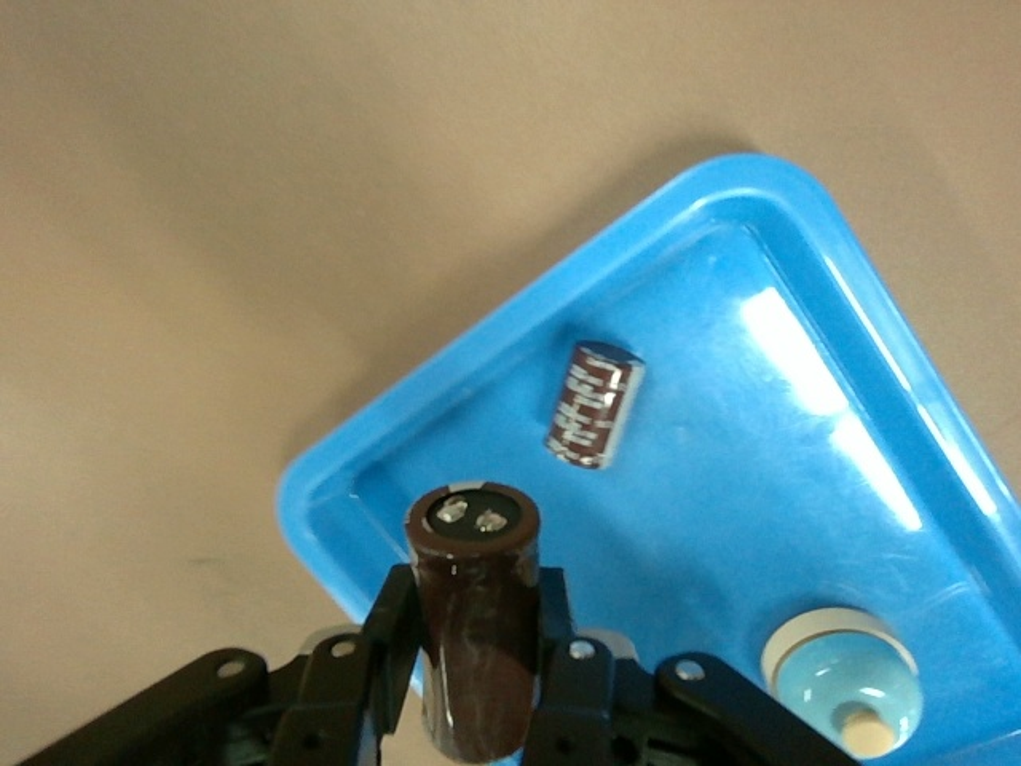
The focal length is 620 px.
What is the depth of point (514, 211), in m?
0.252
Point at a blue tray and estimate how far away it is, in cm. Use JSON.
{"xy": [479, 361], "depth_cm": 24.2}
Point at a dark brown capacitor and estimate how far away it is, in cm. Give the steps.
Location: (473, 624)
Edges: (423, 623), (538, 623)
Span in pixels = 538 - 423 = 115 px
Physical span ≈ 2.5 cm
Depth = focal length * physical span / span in pixels = 620 * 2.5 / 115 = 13.5 cm
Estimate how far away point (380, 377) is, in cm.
28.4
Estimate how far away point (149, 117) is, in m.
0.261
